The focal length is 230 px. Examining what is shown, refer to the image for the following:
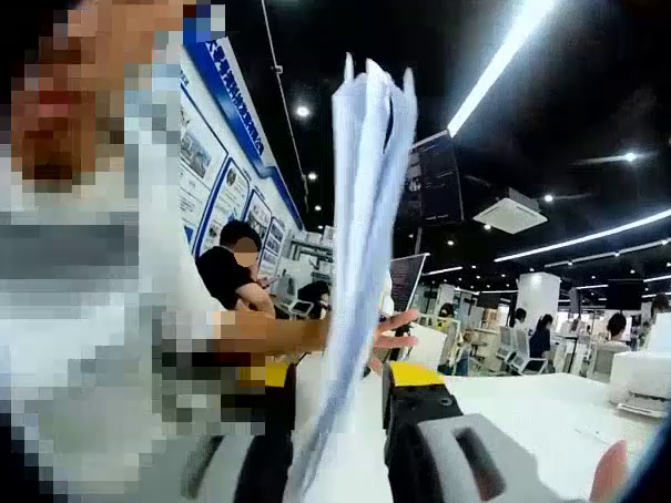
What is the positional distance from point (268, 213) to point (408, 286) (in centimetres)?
308.1

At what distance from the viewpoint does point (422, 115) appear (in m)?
2.09

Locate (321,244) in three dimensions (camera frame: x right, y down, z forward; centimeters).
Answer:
(-31.3, -15.7, 506.0)

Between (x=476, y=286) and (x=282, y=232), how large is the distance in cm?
436.4

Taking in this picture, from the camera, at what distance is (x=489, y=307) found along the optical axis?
422.3 centimetres

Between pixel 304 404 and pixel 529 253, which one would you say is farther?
pixel 529 253

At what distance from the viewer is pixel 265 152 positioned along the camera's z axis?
284.0 centimetres

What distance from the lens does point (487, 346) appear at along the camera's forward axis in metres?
3.62

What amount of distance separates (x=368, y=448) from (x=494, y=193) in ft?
11.38

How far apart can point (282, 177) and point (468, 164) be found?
9.356 ft

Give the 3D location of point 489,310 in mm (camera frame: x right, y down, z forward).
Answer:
(3394, 1282, 4206)

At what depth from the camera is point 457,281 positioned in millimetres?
4700

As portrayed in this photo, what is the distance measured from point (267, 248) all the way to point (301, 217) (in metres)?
1.60

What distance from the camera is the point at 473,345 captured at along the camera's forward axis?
3.78 m

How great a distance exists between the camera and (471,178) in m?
2.71

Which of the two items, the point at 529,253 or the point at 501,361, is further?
the point at 529,253

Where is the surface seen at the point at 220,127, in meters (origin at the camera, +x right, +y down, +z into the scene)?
(-1.023, -1.106, 1.679)

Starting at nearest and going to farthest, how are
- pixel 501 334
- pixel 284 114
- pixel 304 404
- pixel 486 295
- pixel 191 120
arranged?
pixel 304 404 < pixel 191 120 < pixel 284 114 < pixel 501 334 < pixel 486 295

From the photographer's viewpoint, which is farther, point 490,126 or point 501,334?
point 501,334

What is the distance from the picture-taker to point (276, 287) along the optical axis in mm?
4005

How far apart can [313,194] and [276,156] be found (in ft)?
4.83

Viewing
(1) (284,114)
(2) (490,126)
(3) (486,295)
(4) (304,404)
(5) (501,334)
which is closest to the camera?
(4) (304,404)

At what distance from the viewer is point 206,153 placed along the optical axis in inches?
63.82
